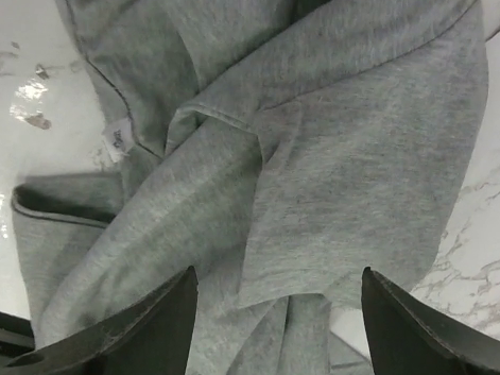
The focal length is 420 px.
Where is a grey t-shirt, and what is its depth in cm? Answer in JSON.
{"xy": [302, 103], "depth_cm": 15.7}
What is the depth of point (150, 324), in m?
0.10
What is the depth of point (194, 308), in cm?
14.7
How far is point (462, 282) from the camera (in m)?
0.31
